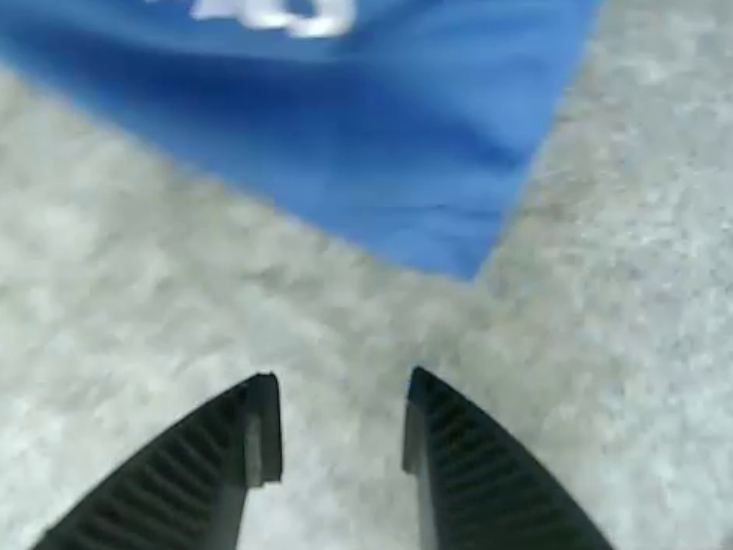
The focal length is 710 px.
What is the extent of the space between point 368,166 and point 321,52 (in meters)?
0.03

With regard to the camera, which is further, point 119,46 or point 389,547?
point 389,547

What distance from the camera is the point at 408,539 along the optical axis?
0.706 feet

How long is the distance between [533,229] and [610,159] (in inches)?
0.93

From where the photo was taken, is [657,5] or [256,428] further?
[657,5]

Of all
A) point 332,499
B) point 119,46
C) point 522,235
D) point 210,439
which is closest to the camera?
point 210,439

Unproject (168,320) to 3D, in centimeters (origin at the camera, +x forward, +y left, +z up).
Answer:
(18.0, 5.1, -1.2)

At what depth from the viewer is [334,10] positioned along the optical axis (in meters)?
0.15

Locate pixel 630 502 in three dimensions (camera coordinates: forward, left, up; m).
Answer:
(0.214, -0.078, -0.067)

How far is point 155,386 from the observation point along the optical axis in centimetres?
18.8

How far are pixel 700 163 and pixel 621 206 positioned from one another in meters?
0.02

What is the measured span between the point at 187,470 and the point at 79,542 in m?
0.02

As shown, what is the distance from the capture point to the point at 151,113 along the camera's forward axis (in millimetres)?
155

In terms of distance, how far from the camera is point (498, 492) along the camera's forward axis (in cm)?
10.0

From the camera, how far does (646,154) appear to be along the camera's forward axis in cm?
17.1

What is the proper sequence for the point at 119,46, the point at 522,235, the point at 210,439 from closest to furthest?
the point at 210,439
the point at 119,46
the point at 522,235

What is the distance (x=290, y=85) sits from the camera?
6.07 inches

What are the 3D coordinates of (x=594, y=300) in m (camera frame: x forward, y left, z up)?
(0.186, -0.058, -0.006)

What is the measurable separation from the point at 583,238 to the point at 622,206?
12mm

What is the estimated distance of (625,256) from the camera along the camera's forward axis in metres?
0.18

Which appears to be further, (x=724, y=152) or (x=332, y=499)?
(x=332, y=499)

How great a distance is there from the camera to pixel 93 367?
185mm

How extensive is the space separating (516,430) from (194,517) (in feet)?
0.41
